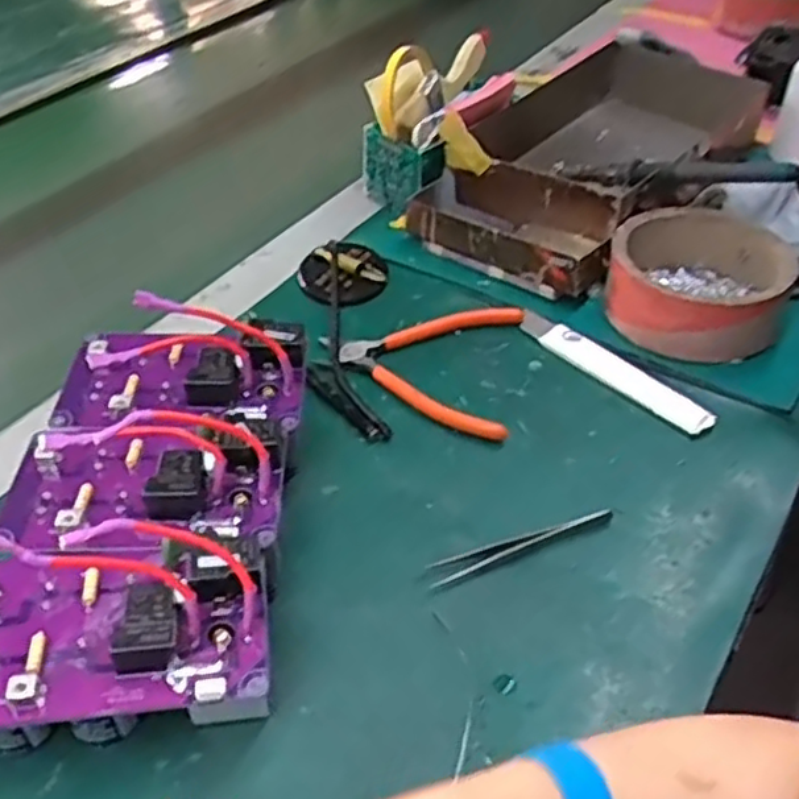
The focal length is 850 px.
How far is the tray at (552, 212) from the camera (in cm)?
72.9
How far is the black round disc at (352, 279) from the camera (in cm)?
66.0
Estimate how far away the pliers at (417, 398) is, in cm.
58.4
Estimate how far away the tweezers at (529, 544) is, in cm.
47.0
